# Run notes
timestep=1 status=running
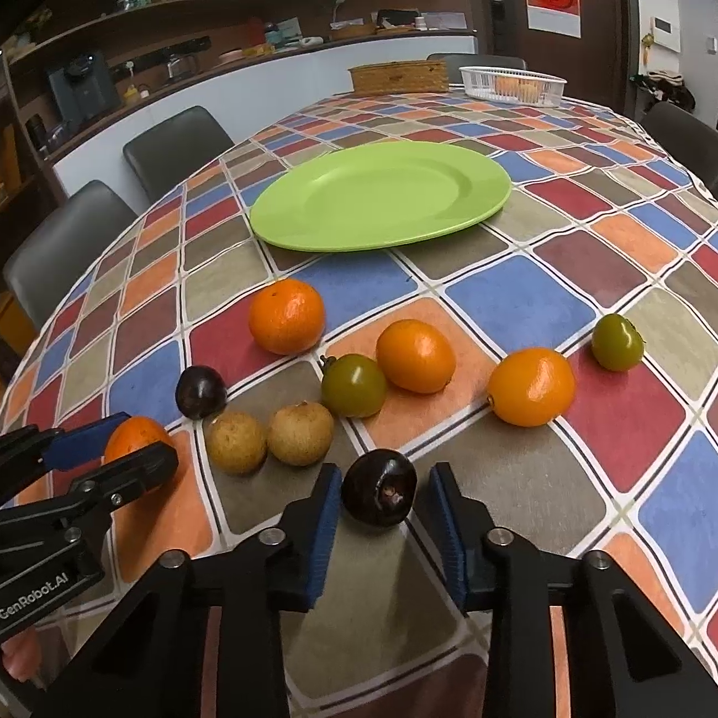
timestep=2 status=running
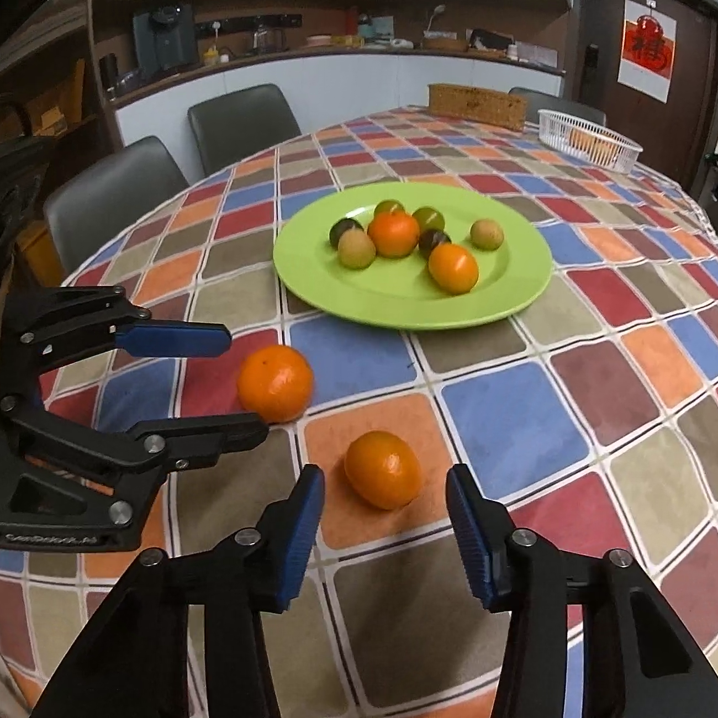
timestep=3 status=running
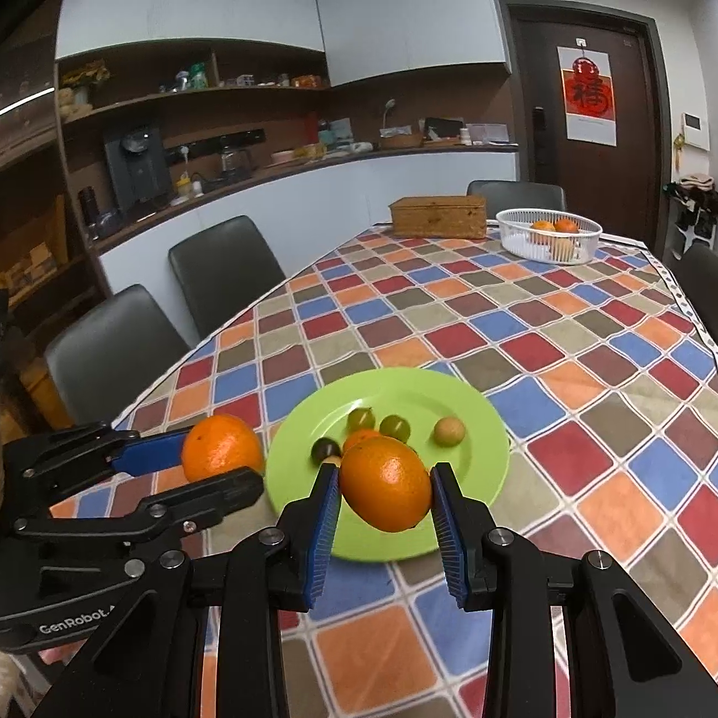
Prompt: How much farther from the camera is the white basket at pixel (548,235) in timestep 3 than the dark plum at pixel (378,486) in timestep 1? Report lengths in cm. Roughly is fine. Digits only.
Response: 47

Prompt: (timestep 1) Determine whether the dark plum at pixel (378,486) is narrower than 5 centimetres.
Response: Yes.

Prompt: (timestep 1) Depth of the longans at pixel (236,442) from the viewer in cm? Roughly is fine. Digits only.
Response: 13

